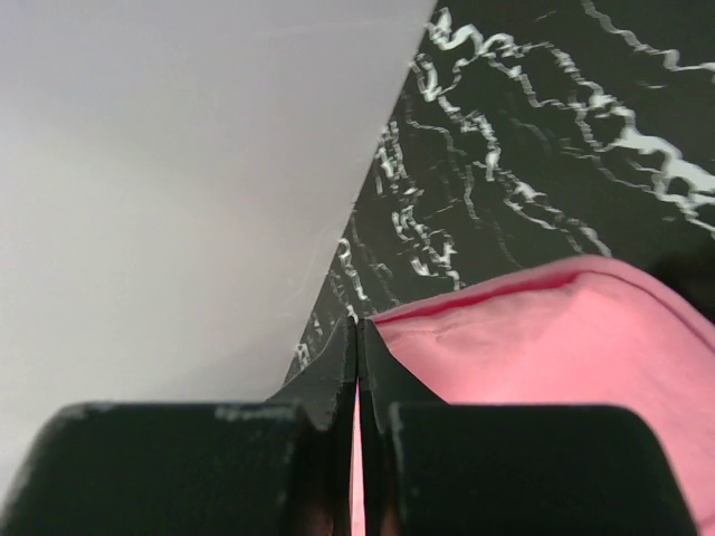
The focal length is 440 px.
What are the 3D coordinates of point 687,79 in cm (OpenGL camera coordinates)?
(14.8, 8.8, -19.7)

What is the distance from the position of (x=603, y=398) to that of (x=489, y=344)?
0.069 metres

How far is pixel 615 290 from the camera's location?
0.753ft

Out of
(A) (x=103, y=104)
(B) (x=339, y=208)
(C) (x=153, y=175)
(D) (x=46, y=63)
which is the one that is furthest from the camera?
(B) (x=339, y=208)

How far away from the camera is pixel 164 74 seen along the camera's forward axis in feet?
1.054

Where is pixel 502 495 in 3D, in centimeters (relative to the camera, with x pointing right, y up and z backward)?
(1.0, -1.6, -3.0)

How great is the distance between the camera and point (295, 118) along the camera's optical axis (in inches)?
15.31

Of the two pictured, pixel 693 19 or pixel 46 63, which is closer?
pixel 693 19

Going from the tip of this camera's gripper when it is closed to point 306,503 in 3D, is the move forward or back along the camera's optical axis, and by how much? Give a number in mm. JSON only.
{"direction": "back", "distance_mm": 103}

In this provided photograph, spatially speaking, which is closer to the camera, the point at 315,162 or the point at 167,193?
the point at 167,193

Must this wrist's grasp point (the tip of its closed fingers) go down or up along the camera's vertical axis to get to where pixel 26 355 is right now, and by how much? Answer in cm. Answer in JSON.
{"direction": "down", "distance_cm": 7.2}

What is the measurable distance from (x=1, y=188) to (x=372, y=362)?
1.239 feet

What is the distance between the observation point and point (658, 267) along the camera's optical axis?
0.691 feet

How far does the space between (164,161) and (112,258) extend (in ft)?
0.406

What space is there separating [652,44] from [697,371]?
0.514 ft

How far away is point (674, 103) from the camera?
203 millimetres

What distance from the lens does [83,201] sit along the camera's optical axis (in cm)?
37.0

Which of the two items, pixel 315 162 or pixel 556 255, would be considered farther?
pixel 315 162

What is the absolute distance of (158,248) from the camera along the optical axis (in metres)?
0.438

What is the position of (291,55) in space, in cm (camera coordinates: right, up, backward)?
(-5.6, 17.3, -34.6)

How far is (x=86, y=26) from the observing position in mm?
282

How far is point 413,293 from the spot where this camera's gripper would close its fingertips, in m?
0.251

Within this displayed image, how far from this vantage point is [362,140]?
1.419 feet

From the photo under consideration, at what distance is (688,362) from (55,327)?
0.547 metres

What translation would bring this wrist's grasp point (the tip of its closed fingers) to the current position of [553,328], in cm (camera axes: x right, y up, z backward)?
(11.4, -1.4, -10.6)

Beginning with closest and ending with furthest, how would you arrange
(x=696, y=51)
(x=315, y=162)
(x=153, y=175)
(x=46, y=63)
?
(x=696, y=51), (x=46, y=63), (x=153, y=175), (x=315, y=162)

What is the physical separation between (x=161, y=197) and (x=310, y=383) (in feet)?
1.186
